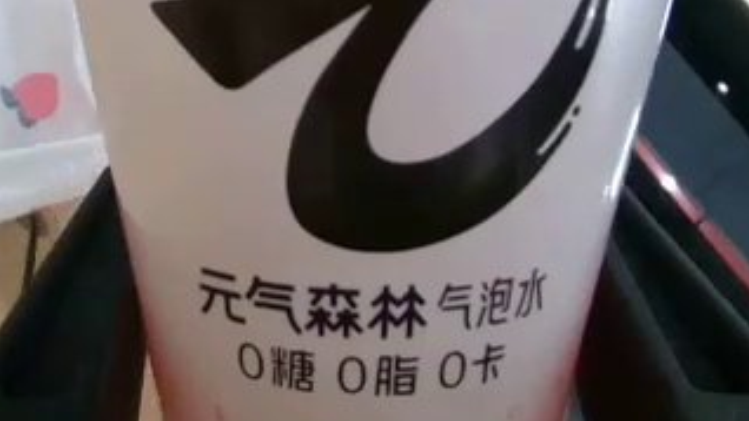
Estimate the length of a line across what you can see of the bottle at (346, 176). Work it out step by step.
True size: about 5.4 cm
Edges: (114, 176), (622, 176)
Size in the image = 622 - 114 = 508 px
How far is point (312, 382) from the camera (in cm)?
8.2
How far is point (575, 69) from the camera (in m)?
0.070
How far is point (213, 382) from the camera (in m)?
0.087
